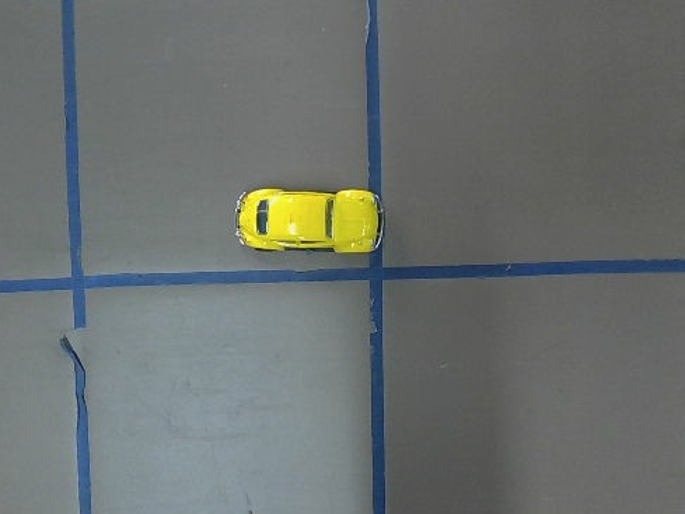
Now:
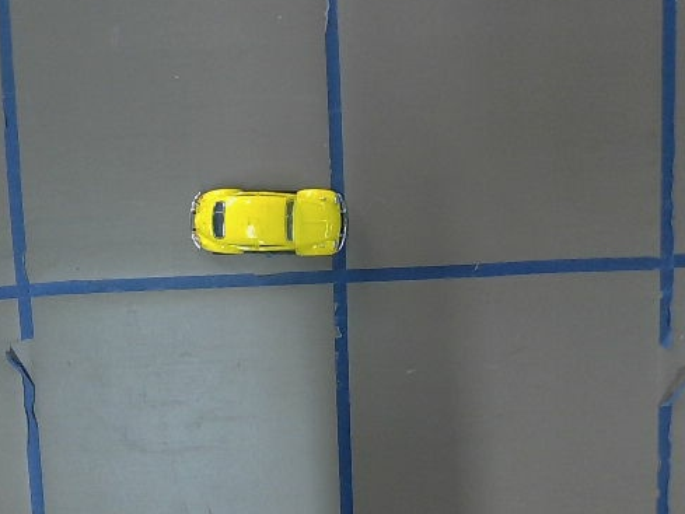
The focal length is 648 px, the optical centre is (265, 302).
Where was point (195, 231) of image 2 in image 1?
[239, 228]
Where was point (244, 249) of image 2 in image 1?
[285, 246]
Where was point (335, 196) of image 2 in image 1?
[373, 197]
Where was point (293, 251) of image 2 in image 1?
[332, 248]
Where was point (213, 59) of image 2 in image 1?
[260, 68]
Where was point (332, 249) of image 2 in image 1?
[369, 247]
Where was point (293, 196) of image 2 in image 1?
[333, 196]
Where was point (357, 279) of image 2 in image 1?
[393, 276]
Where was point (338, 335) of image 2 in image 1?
[373, 330]
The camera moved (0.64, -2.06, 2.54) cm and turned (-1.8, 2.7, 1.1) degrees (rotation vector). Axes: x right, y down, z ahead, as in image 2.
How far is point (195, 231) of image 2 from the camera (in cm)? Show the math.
Same point in image 1: (239, 228)
Lens distortion: small
Corrected for the turn = (239, 228) rotated by (1.8, -2.7, -1.1) degrees = (207, 208)
Disparity in y = 208 - 231 = -23 px
Pixels from centre = 208 - 302 = -94 px
Depth = (focal length * move down - pixels from centre * move ahead) / disparity = (648 * (-2.06) - (-94) * 2.54) / (-23) = (-1334.88 - (-238.76)) / (-23) = -1096.12 / (-23) = 47.7 cm
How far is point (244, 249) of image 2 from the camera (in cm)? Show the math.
Same point in image 1: (285, 246)
Lens distortion: small
Corrected for the turn = (285, 246) rotated by (1.8, -2.7, -1.1) degrees = (253, 225)
Disparity in y = 225 - 249 = -24 px
Pixels from centre = 225 - 302 = -77 px
Depth = (focal length * move down - pixels from centre * move ahead) / disparity = (648 * (-2.06) - (-77) * 2.54) / (-24) = (-1334.88 - (-195.58)) / (-24) = -1139.3 / (-24) = 47.5 cm
